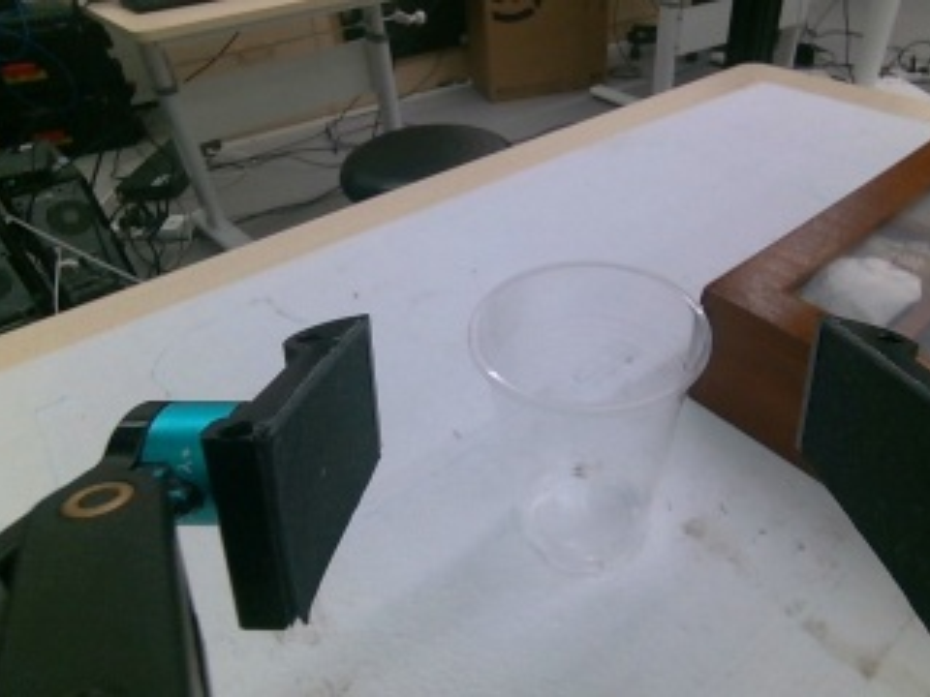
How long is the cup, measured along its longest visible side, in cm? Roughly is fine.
10 cm
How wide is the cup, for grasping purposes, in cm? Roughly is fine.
6 cm
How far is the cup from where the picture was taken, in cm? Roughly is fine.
22 cm
